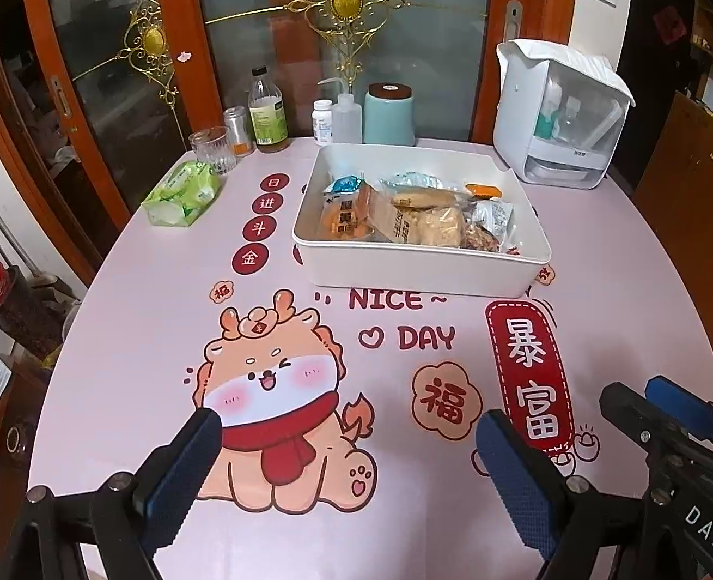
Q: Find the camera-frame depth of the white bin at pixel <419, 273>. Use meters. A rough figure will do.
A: 0.40 meters.
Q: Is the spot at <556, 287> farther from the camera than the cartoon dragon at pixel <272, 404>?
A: Yes.
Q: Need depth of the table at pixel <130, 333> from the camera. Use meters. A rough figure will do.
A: 0.40 meters.
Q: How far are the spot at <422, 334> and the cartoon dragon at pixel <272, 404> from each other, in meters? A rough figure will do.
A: 0.19 meters.
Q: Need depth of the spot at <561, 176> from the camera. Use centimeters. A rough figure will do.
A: 59 centimeters.
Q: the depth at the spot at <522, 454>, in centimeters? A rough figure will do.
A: 8 centimeters.
